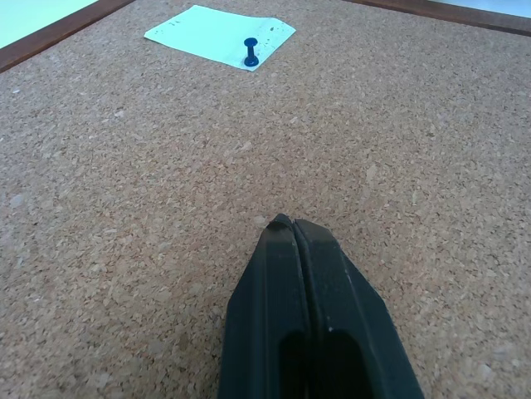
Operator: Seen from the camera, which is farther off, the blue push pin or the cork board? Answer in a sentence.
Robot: It's the blue push pin.
